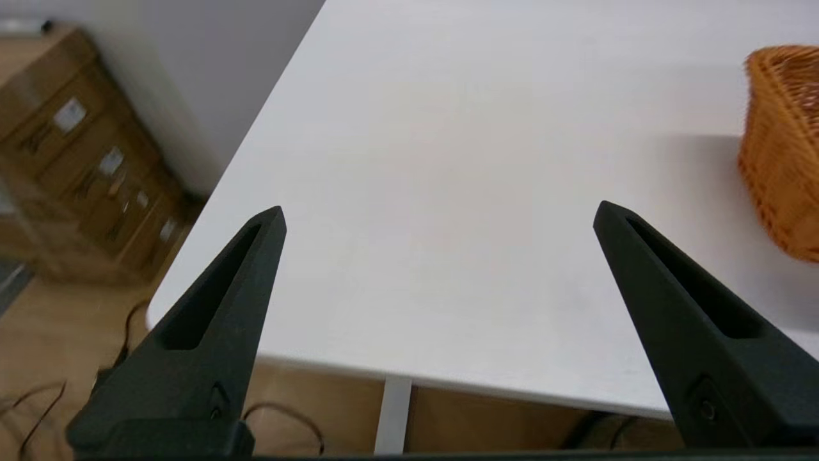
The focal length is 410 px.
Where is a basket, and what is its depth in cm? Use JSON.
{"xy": [784, 147], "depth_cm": 30.4}
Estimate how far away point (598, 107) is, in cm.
44.9
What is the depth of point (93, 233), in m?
0.941
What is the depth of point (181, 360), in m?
0.070
